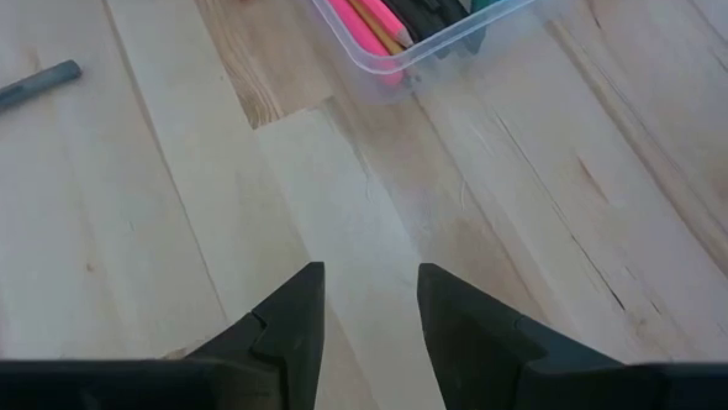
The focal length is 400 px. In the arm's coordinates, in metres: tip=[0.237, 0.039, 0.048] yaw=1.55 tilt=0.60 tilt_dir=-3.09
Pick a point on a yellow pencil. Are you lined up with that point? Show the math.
Yellow pencil: at (395, 50)
Where the gripper would land, going straight down: (367, 289)
Gap right in the picture ~ 0.016 m
Gap up in the picture ~ 0.110 m
Picture right, in the arm's axes = (cos(yaw), sin(yaw)) = (cos(1.55), sin(1.55)) = (0.021, 1.000)
Picture up, in the arm's axes = (-sin(yaw), cos(yaw)) = (-1.000, 0.021)
Move = gap right * picture right + gap up * picture up = 0.016 * (0.021, 1.000) + 0.110 * (-1.000, 0.021) = (-0.110, 0.018) m
Target = tip + move = (0.237, 0.039) + (-0.110, 0.018) = (0.127, 0.057) m
Length of the move = sqrt((-0.110)**2 + 0.018**2) = 0.111 m
Lined up (within 0.02 m)? 0.111 >= 0.02, so no
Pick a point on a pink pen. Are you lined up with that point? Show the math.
Pink pen: at (355, 26)
Where the gripper would land, going straight down: (367, 289)
Gap right in the picture ~ -0.003 m
Gap up in the picture ~ 0.124 m
Picture right, in the arm's axes = (cos(yaw), sin(yaw)) = (cos(1.55), sin(1.55)) = (0.021, 1.000)
Picture up, in the arm's axes = (-sin(yaw), cos(yaw)) = (-1.000, 0.021)
Move = gap right * picture right + gap up * picture up = -0.003 * (0.021, 1.000) + 0.124 * (-1.000, 0.021) = (-0.124, 0.000) m
Target = tip + move = (0.237, 0.039) + (-0.124, 0.000) = (0.113, 0.039) m
Length of the move = sqrt((-0.124)**2 + 0.000**2) = 0.124 m
Lined up (within 0.02 m)? 0.124 >= 0.02, so no
